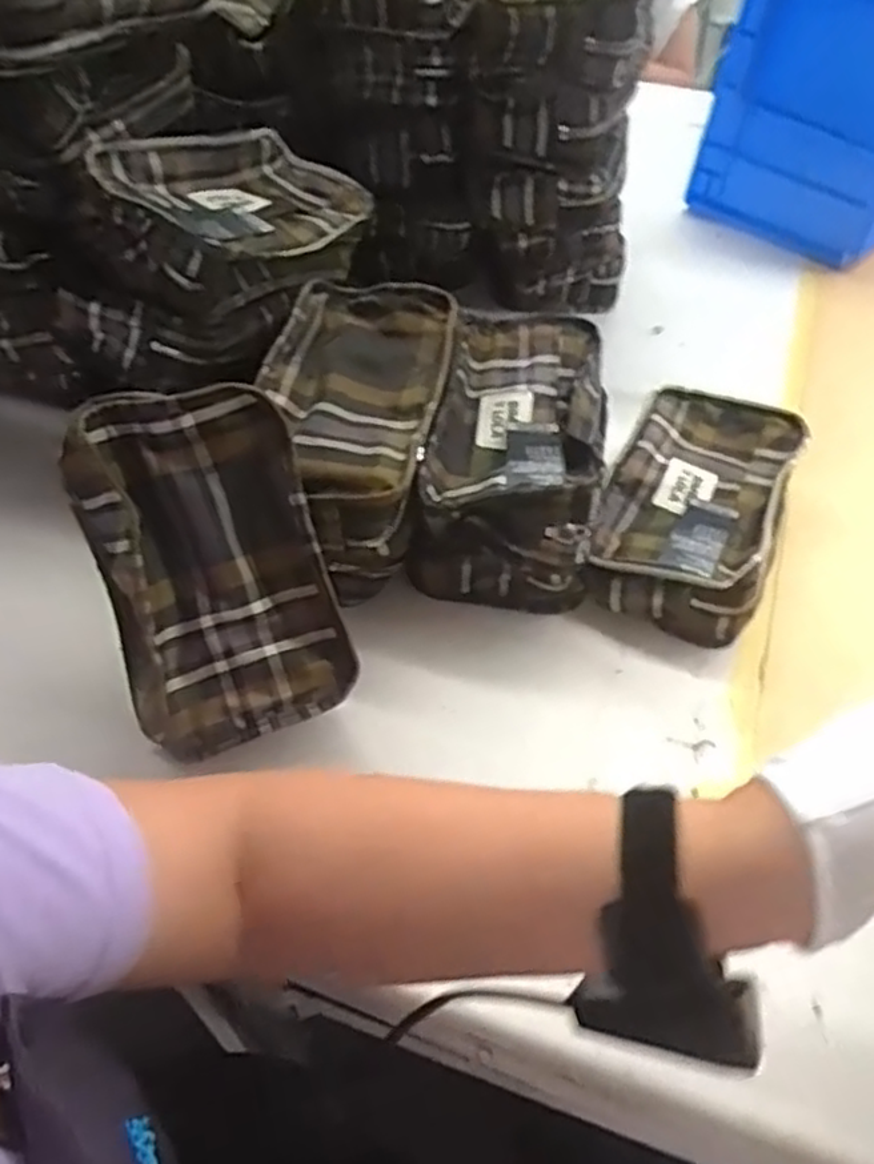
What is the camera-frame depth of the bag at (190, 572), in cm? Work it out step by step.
Opposite edges: (136, 391), (245, 743)
Actual size across the view ≈ 20.3 cm
Apparent size = √((245 - 136)² + (743 - 391)²) = 368 px
Focal length ≈ 850 px
Distance from the camera = focal length × actual size / apparent size = 850 × 20.3 / 368 = 46.9 cm
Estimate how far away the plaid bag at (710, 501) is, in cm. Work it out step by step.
Opposite edges: (733, 398), (667, 633)
Actual size across the view ≈ 17.5 cm
Apparent size = √((733 - 667)² + (633 - 398)²) = 244 px
Distance from the camera = focal length × actual size / apparent size = 850 × 17.5 / 244 = 61.0 cm
